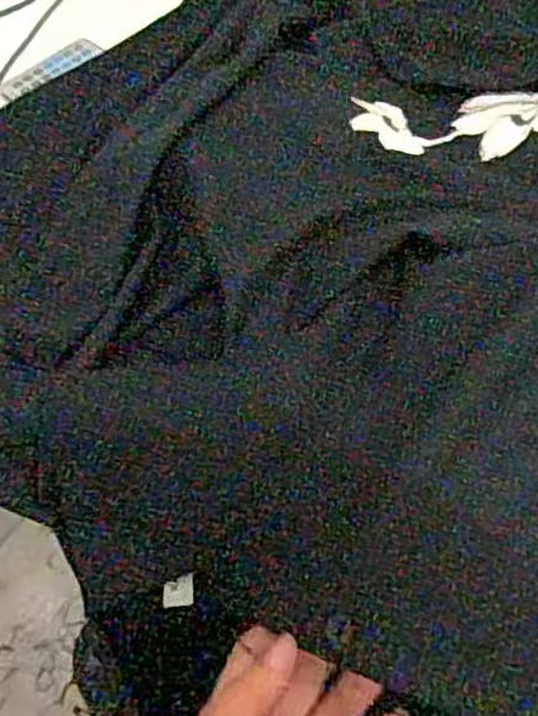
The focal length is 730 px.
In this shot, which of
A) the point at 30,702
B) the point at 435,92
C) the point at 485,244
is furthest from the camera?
the point at 30,702

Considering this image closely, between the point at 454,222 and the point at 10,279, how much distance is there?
0.878 feet

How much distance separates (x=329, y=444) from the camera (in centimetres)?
39.9

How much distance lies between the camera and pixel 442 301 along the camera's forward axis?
15.88 inches

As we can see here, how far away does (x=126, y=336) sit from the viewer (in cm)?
40.9

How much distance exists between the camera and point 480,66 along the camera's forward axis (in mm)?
448

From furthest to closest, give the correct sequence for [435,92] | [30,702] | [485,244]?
[30,702], [435,92], [485,244]

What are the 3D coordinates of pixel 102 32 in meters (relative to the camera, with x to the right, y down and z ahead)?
(-0.140, -0.275, 0.605)

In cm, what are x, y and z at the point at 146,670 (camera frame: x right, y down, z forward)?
(-5.7, 14.6, 36.3)

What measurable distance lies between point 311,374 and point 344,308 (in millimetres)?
42

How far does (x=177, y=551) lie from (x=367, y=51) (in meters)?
0.331

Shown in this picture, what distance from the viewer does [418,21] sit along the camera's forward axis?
47.3 centimetres

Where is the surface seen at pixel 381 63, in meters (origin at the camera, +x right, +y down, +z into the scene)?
(0.074, -0.194, 0.461)

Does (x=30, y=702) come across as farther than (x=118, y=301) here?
Yes

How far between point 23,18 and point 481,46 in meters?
0.403

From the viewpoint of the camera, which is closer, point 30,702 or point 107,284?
point 107,284

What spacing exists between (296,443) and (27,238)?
0.675 ft

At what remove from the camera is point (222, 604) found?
0.373 m

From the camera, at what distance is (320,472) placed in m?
0.395

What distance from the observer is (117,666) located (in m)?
0.360

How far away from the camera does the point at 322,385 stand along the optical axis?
40.6 centimetres

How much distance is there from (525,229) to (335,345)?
0.126 meters

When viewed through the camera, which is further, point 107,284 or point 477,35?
point 477,35
